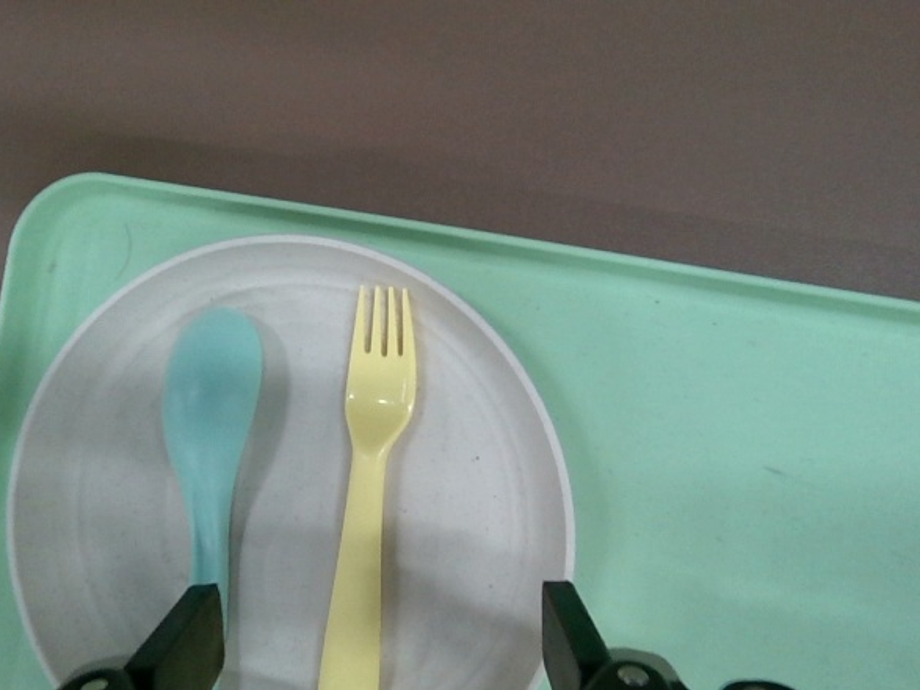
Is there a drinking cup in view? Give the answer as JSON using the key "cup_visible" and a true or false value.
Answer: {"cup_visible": false}
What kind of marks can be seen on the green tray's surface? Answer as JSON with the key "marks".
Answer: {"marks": "small dark specks and faint scuffs"}
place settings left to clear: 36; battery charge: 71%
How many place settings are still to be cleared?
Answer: 36 place settings
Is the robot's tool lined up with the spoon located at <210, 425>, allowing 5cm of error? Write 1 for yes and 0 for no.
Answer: 0
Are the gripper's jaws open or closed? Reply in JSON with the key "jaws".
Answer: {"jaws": "open"}
